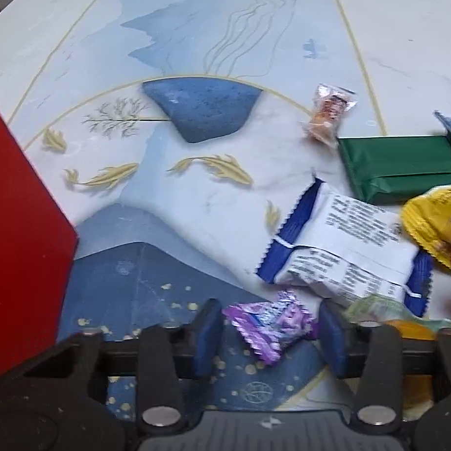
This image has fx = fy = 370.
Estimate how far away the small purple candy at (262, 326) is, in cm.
17.1
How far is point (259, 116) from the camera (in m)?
0.242
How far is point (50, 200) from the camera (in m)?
0.153
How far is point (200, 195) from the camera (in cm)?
20.6
